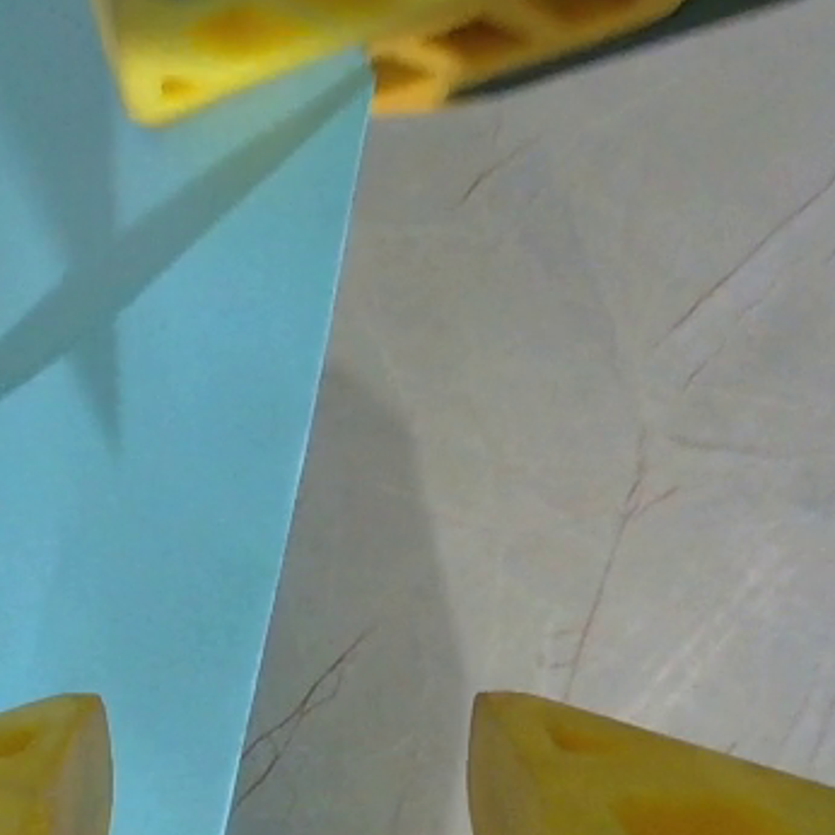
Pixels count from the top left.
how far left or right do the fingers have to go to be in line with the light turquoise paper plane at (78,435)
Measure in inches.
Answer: left 1.1
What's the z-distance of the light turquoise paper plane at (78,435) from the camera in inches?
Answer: 5.2
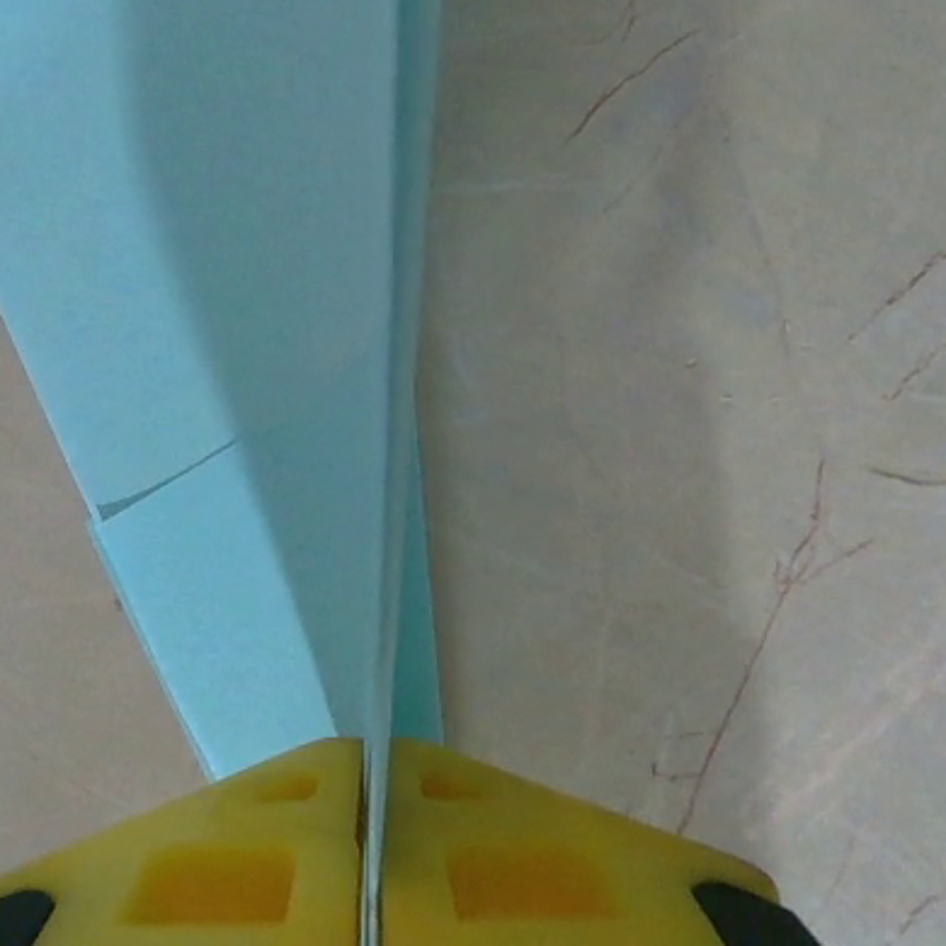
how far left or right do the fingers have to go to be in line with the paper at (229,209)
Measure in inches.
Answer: left 0.6
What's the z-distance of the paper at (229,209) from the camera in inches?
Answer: 4.3
